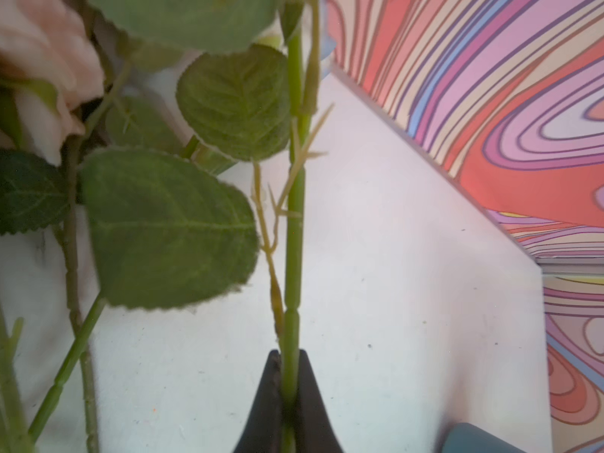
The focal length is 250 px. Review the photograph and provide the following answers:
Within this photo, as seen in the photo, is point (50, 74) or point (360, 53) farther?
point (360, 53)

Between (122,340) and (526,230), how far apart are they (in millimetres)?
679

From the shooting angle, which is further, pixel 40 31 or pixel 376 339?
pixel 376 339

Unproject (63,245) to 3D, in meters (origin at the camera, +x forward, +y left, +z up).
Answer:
(0.111, 0.113, -0.009)

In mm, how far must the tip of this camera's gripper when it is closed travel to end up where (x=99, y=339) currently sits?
96

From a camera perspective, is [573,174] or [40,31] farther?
[573,174]

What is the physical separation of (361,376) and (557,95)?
1.095 feet

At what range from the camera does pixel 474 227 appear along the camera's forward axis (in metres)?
0.410

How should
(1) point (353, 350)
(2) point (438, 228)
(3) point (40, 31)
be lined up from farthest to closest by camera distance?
(2) point (438, 228) > (1) point (353, 350) > (3) point (40, 31)

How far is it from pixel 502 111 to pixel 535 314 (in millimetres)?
433

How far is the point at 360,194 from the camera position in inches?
10.01

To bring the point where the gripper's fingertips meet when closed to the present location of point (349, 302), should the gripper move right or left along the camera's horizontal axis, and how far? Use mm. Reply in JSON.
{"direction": "right", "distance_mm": 48}

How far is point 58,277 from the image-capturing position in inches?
4.37

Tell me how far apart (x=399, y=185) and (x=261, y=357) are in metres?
0.226

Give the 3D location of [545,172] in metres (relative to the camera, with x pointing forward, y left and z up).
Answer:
(0.386, -0.343, 0.072)

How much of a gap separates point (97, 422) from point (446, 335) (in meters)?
0.346

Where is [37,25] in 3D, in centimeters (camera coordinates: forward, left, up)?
(7.7, 8.8, 6.3)

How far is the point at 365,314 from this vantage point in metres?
0.239

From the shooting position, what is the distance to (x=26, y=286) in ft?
0.342

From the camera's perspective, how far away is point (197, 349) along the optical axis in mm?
146

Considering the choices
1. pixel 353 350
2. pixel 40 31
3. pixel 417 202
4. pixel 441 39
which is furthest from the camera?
pixel 417 202

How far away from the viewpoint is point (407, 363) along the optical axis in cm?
27.0

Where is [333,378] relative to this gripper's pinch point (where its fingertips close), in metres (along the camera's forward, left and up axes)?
(0.113, -0.032, -0.066)

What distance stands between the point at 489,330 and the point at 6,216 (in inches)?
20.52

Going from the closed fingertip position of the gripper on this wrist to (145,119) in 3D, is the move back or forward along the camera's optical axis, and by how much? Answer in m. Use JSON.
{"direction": "forward", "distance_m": 0.033}

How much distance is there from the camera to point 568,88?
0.900 ft

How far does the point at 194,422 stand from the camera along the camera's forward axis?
0.465 feet
